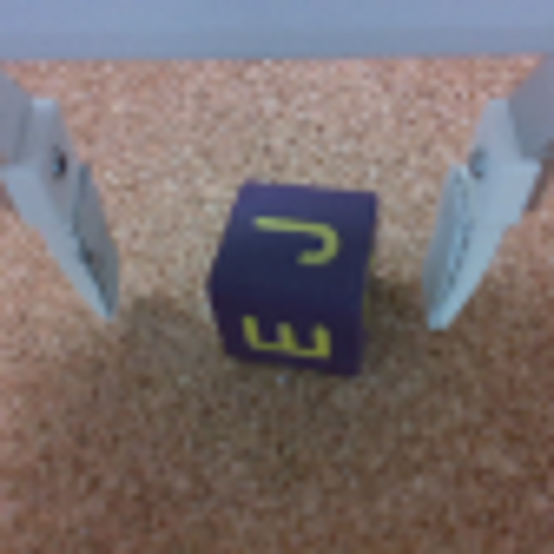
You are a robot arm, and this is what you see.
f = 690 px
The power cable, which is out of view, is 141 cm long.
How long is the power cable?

The power cable is 141 cm long.

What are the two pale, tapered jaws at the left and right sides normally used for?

Gripping and picking up objects

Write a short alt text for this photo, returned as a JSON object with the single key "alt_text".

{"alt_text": "A dark purple cube with yellow letters J and E sits on a speckled brown surface between two pale gripper jaws."}

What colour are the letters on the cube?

Yellow

Could you tell me how far apart the surface at (484, 333) and the purple block at pixel (293, 293) really are?

5.3 cm

Work out how far the purple block at pixel (293, 293) is from the camera's viewpoint.

15.3 cm

